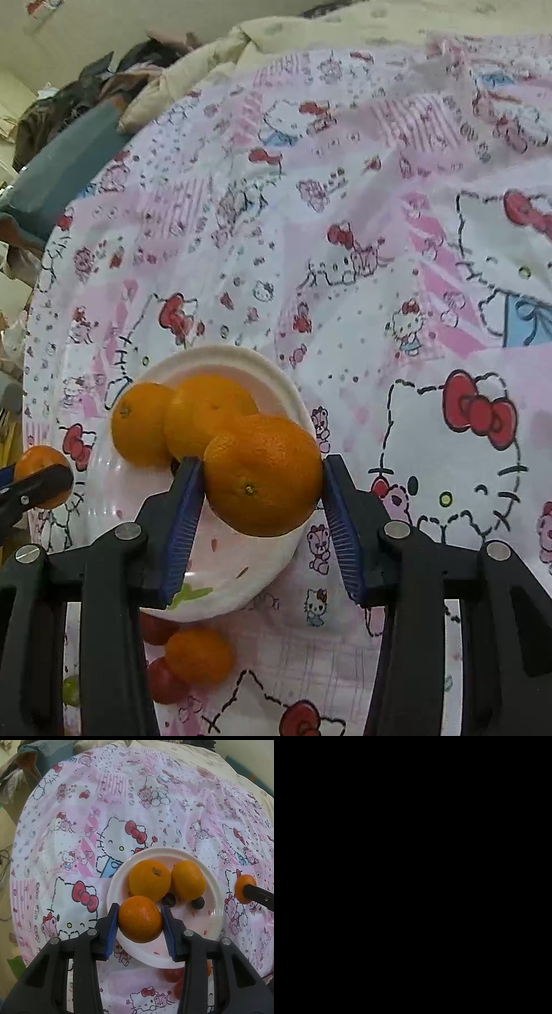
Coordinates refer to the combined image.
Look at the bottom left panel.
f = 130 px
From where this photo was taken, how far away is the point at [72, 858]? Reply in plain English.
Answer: The depth is 18.9 centimeters.
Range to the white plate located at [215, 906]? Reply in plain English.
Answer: Roughly 20.1 centimeters from the viewpoint.
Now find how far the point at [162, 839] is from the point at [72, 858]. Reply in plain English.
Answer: About 16.9 centimeters, straight-line.
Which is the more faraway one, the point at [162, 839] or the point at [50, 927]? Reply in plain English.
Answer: the point at [162, 839]
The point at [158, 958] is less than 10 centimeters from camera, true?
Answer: nope
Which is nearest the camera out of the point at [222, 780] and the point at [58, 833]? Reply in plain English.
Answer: Should be the point at [58, 833].
